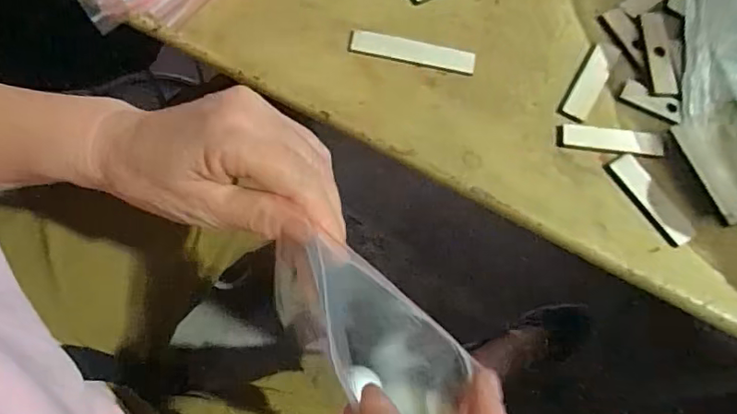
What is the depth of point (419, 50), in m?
0.350
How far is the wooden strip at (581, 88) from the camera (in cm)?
34.4
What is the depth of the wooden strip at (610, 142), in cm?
33.2
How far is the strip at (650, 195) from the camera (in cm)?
32.2
